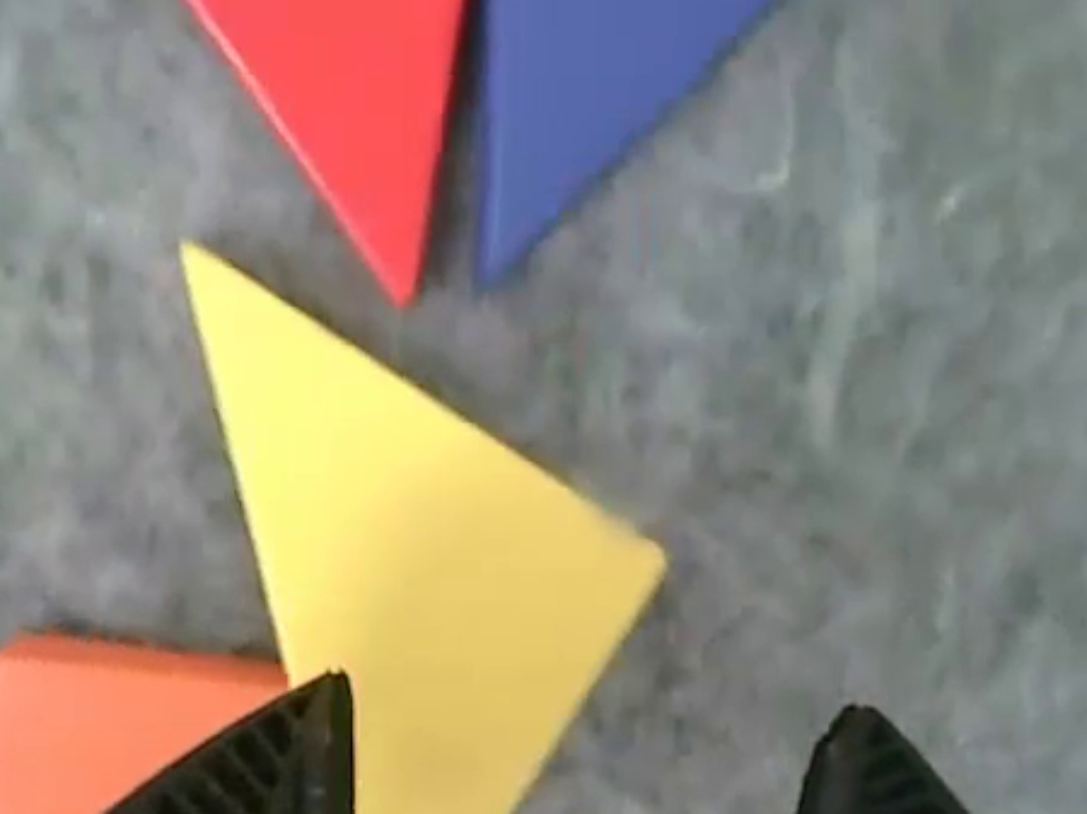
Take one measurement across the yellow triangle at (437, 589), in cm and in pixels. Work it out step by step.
Actual size ≈ 4.7 cm
Endpoints: (276, 630), (642, 538)
Size in the image = √((642 − 276)² + (630 − 538)²) = 377 px
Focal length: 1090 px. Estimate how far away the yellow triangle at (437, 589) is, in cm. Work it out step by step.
Depth = focal length × actual size ÷ size in the image = 1090 × 4.7 ÷ 377 = 13.6 cm
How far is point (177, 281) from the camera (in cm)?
13.3
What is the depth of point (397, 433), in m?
0.128
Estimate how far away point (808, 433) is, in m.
0.146
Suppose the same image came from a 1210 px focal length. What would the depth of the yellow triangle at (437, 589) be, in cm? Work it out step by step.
Depth = focal length × actual size ÷ size in the image = 1210 × 4.7 ÷ 377 = 15.1 cm
